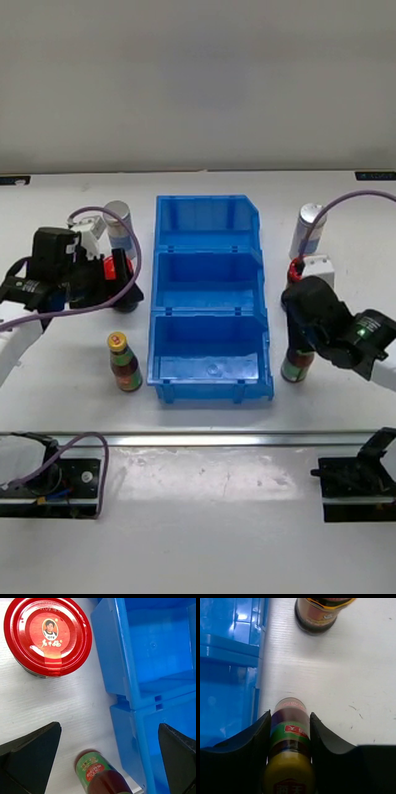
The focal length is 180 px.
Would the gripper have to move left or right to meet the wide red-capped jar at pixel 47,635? left
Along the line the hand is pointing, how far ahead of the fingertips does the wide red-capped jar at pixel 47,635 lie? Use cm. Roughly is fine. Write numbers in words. five centimetres
